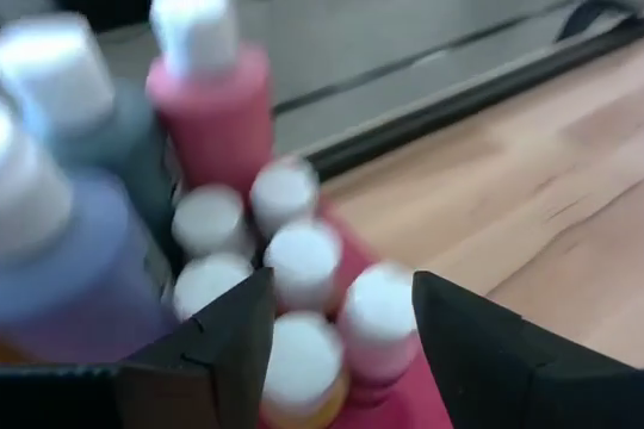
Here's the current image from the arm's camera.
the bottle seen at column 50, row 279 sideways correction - 3.0 inches to the left
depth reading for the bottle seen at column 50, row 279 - 3.8 inches
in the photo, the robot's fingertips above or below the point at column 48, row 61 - below
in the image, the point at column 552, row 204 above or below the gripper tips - above
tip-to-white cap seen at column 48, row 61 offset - 3.4 inches to the left, 2.4 inches up and 0.9 inches forward
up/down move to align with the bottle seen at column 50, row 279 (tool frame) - 0.3 inches up
